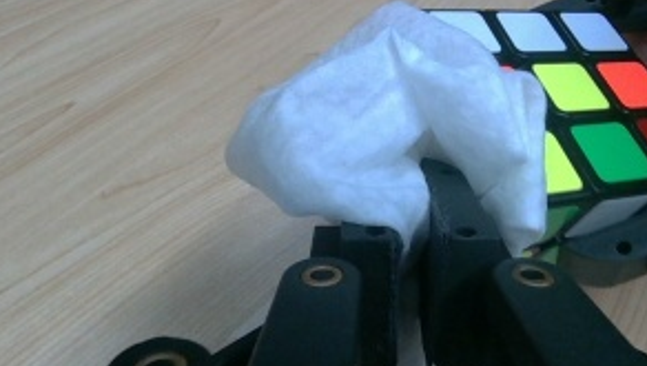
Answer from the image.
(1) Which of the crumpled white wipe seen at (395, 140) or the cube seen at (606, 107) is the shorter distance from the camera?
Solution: The crumpled white wipe.
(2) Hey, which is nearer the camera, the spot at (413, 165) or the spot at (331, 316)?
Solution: The spot at (331, 316).
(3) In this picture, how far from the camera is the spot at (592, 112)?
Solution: 128 millimetres.
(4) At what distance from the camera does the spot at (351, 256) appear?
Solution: 80 millimetres.
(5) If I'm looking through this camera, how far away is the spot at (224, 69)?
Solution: 268 millimetres.
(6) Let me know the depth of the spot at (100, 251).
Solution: 197 millimetres.
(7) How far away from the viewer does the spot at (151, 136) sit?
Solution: 235 millimetres.
